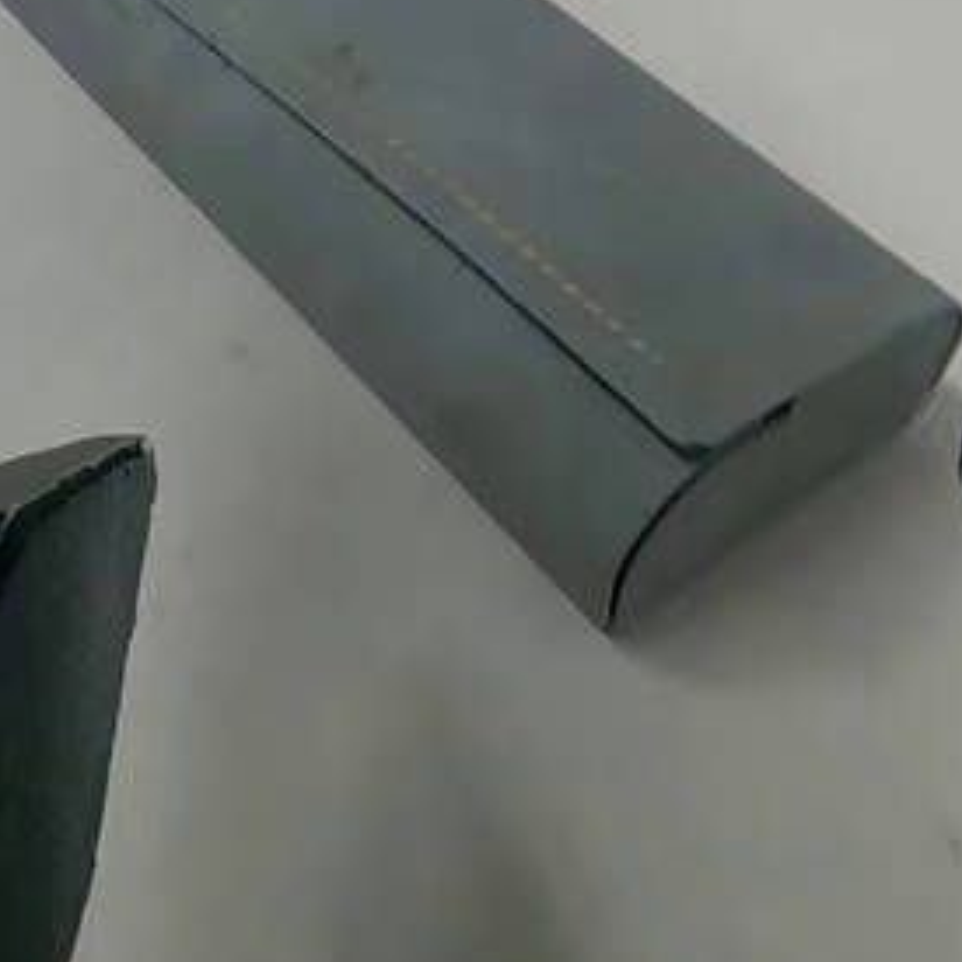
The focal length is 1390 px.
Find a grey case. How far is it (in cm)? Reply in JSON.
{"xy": [620, 327], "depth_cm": 13.6}
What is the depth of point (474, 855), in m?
0.128
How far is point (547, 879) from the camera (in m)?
0.127
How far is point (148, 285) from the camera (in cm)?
17.7
